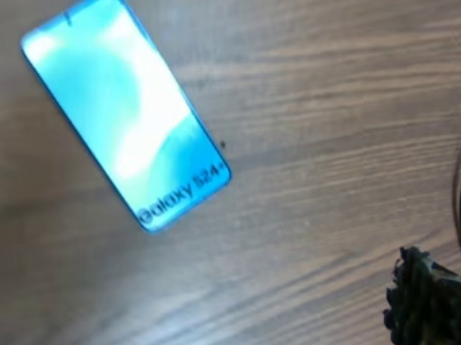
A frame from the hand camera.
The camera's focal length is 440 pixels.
The phone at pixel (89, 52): nearer than 50 cm to the end effector's fingertips? Reply YES or NO.

YES

